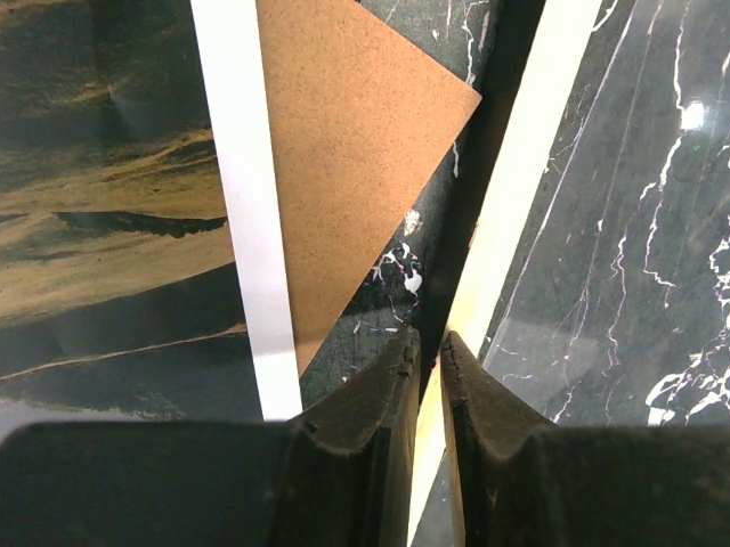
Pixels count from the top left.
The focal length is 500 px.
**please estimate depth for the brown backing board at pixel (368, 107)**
0.123 metres.

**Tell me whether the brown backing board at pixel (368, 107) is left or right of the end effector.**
Left.

